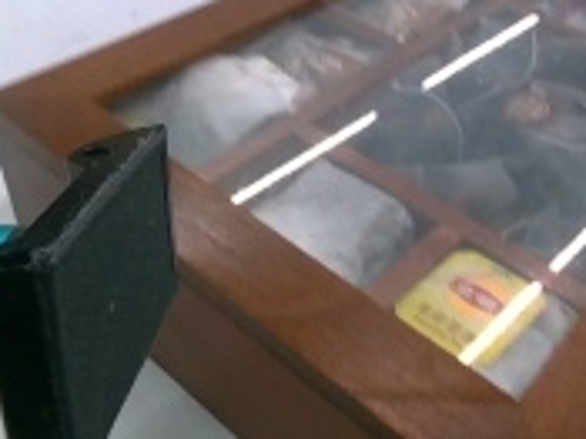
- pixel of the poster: No poster in this image.
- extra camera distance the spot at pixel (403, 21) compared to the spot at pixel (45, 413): 8 inches.
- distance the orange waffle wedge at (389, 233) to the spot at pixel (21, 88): Not in view.
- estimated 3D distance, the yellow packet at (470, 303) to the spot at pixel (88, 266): 5 inches.
